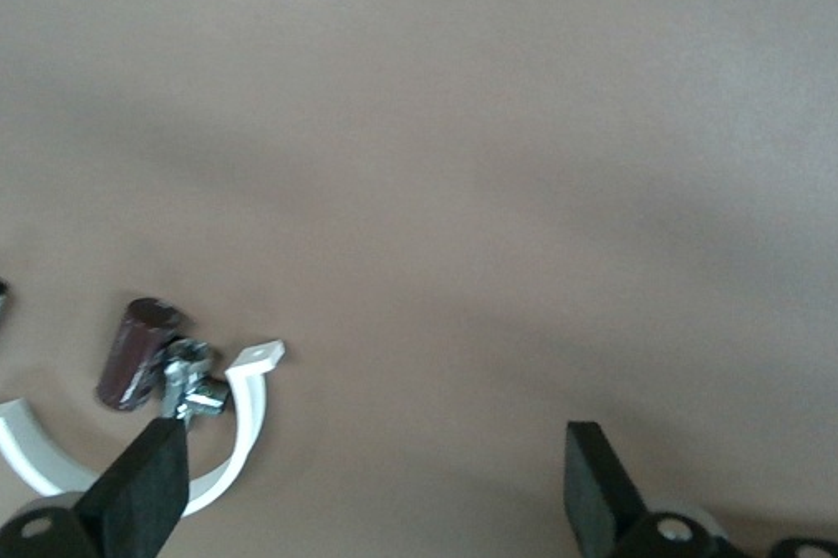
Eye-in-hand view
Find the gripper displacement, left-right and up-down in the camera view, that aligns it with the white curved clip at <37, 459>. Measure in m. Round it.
0.22 left, 0.11 down
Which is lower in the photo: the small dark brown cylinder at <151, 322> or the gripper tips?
the gripper tips
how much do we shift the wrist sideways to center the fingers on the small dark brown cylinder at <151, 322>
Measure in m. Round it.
0.14 left
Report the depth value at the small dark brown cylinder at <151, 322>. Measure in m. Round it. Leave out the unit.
0.36
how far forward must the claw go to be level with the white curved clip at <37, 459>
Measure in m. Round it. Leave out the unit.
0.22
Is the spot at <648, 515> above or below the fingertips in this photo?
below
